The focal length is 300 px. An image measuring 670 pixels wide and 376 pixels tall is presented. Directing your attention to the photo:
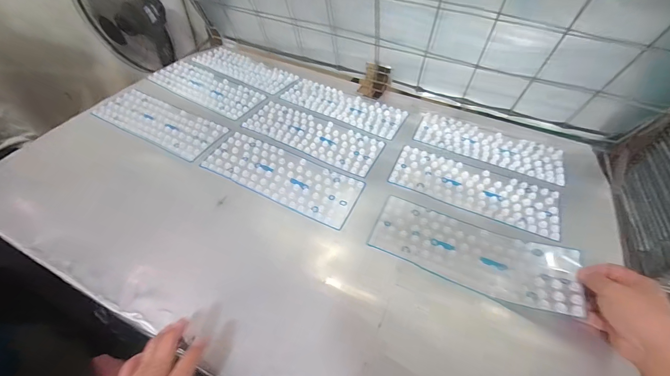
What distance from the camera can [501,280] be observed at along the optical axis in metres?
0.41

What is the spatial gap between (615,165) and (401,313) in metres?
0.53

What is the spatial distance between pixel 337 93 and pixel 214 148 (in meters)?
0.30

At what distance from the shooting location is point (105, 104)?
2.070 feet

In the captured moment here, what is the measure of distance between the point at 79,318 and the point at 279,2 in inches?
50.59

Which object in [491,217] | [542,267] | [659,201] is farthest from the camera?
[659,201]

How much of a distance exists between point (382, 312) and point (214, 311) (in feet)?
0.71

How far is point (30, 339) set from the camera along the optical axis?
3.265ft

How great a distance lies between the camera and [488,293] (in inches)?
15.90

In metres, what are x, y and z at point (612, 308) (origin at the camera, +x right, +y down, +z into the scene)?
(0.307, 0.133, 0.335)

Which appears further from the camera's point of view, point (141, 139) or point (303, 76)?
point (303, 76)

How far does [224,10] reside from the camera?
71.2cm

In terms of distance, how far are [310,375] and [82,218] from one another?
435mm

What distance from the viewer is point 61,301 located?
1.03 metres

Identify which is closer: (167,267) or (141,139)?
(167,267)

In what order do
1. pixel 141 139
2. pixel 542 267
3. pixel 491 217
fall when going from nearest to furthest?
pixel 542 267 → pixel 491 217 → pixel 141 139

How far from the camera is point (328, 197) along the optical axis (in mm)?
510

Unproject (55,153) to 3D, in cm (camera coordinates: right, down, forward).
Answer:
(-55.2, -6.9, 59.9)

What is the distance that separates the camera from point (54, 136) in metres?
0.59

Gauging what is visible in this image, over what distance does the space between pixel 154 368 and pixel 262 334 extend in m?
0.12

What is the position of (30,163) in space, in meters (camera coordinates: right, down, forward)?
(-0.569, -0.045, 0.565)

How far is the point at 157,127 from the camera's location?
0.59 metres
